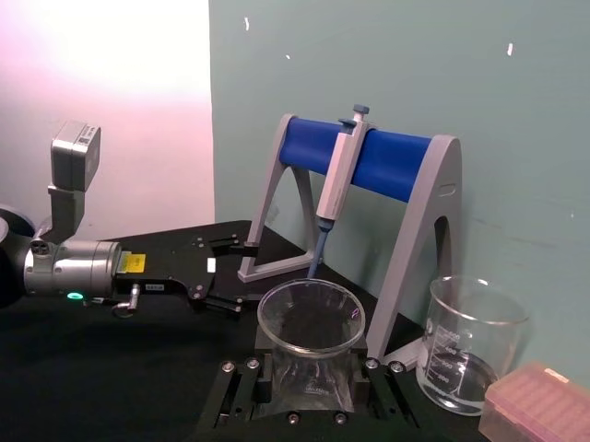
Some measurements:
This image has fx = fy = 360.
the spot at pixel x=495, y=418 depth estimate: 33.8 centimetres.
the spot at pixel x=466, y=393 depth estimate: 36.3 centimetres.
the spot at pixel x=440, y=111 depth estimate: 44.8 centimetres.
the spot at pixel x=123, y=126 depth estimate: 95.9 centimetres.
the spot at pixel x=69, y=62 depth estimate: 86.4 centimetres.
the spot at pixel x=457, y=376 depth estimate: 36.2 centimetres.
